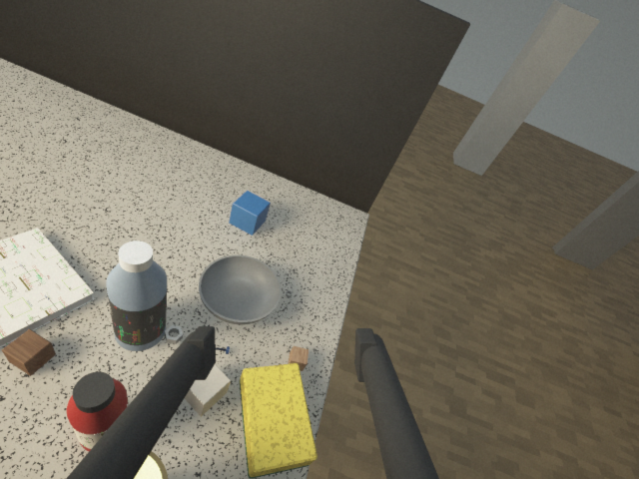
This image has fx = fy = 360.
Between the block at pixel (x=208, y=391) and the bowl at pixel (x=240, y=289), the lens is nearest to the block.
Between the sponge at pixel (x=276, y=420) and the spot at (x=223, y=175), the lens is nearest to the sponge at pixel (x=276, y=420).
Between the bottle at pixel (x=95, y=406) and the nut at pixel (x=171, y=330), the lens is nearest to the bottle.
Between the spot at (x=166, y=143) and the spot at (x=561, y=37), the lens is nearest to the spot at (x=166, y=143).
